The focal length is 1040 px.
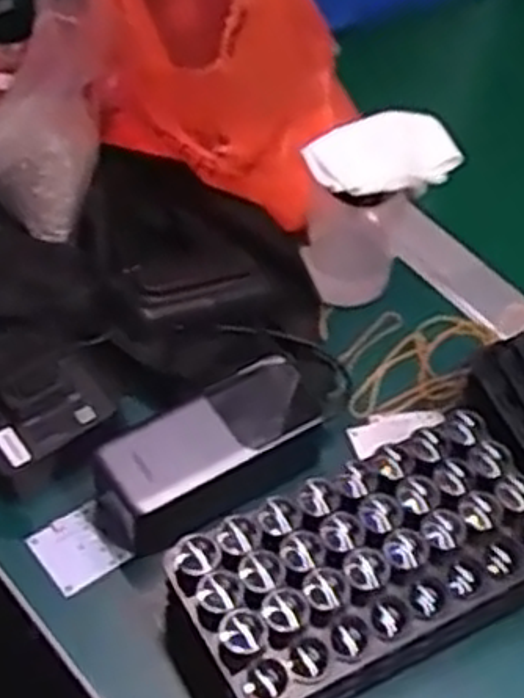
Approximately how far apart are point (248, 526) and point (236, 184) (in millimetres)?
251

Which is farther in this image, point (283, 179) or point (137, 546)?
point (283, 179)

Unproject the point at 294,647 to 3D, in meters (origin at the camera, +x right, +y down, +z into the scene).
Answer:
(0.016, 0.145, 0.495)

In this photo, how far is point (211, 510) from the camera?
57.4 cm

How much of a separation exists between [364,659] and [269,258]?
27.7cm

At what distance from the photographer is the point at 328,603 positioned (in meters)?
0.498

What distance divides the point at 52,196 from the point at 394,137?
23.0 centimetres

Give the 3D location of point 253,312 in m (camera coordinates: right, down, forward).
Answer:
(-0.005, -0.021, 0.646)

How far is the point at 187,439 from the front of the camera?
1.861ft

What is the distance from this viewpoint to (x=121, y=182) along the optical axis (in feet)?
2.263

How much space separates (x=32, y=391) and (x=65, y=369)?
2.7cm

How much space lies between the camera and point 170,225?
2.212ft

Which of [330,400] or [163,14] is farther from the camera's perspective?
[163,14]

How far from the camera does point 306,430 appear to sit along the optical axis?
57.5 cm

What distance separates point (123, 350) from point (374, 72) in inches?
15.99

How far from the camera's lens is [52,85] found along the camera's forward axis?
70.1cm

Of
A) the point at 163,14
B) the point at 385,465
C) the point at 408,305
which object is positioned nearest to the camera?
the point at 385,465

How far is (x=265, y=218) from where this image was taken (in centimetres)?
69.3

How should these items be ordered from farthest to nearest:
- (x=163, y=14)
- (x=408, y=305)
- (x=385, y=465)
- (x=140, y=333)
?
1. (x=163, y=14)
2. (x=408, y=305)
3. (x=140, y=333)
4. (x=385, y=465)

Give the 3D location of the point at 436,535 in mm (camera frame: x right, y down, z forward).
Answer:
(89, 95, 525)

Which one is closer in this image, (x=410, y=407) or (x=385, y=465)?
(x=385, y=465)

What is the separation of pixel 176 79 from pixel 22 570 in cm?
28.4

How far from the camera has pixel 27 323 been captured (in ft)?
2.056
